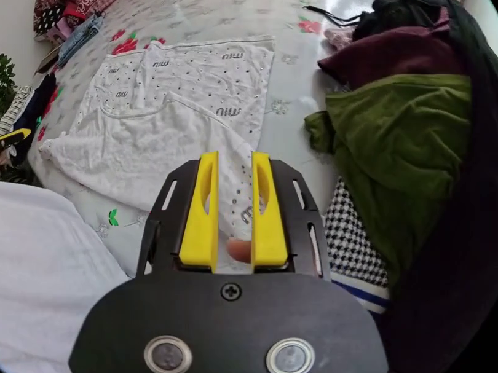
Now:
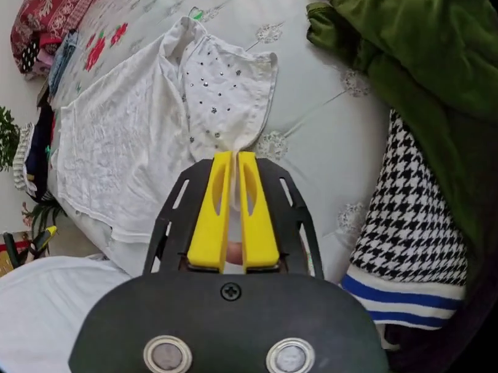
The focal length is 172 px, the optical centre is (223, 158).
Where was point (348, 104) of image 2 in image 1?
[315, 166]
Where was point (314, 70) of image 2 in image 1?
[301, 141]
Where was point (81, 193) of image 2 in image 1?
[76, 176]
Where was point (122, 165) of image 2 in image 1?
[138, 165]
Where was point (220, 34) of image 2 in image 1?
[246, 93]
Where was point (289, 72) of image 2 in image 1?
[285, 138]
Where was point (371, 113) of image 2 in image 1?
[327, 175]
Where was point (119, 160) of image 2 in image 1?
[137, 159]
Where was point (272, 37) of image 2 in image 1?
[281, 110]
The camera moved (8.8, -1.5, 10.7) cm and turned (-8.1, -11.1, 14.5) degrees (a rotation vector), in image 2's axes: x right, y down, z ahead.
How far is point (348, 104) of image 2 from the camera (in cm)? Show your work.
Match in image 1: (315, 166)
Lens distortion: too large to triangulate
Estimated depth: about 17.3 cm
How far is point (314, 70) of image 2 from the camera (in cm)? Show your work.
Match in image 1: (301, 141)
Lens distortion: too large to triangulate
Estimated depth: about 19.1 cm
